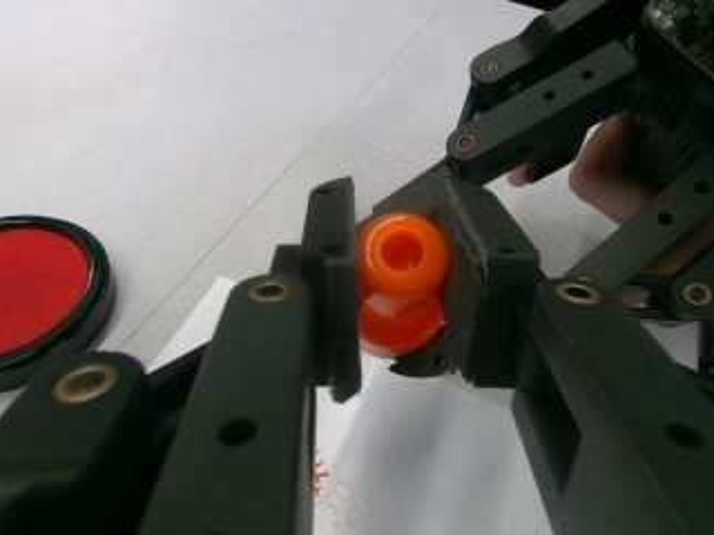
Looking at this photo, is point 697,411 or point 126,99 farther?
point 126,99

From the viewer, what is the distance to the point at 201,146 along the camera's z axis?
0.803 ft

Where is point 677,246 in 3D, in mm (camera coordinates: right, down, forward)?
(75, -5, 111)

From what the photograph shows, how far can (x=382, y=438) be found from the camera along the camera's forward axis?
0.163m

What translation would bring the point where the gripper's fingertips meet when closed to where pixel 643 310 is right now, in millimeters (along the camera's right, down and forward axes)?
(60, 15, 2)

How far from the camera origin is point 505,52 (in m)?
0.126

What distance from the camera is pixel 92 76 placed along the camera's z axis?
0.884 ft

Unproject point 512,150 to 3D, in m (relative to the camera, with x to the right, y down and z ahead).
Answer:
(0.041, -0.031, 0.127)

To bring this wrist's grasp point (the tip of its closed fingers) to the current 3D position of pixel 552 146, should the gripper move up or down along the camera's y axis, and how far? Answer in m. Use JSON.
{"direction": "up", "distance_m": 0.029}

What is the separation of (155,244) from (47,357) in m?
0.062

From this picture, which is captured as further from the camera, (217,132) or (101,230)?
(217,132)

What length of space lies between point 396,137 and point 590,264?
177 millimetres

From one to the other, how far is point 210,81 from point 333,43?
0.302 ft

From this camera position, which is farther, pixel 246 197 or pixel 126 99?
pixel 126 99

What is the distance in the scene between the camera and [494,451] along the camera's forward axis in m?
0.164

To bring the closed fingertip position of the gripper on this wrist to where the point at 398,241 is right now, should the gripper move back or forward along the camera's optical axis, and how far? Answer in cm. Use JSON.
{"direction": "back", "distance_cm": 1.8}

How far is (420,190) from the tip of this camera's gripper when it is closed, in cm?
2.6

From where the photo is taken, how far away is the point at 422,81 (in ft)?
1.011

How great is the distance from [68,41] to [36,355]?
0.221 metres

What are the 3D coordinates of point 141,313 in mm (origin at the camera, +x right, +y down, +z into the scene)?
(-80, 17, 182)

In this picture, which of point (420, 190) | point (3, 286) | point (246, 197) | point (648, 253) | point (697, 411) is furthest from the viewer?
point (246, 197)

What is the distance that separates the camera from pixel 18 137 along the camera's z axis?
233 mm

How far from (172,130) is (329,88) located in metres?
0.096

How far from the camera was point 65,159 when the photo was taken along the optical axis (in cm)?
22.7

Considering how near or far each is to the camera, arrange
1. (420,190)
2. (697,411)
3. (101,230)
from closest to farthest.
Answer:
(697,411) → (420,190) → (101,230)

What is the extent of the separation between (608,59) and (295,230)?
0.137 m

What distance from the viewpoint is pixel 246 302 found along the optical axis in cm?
6.7
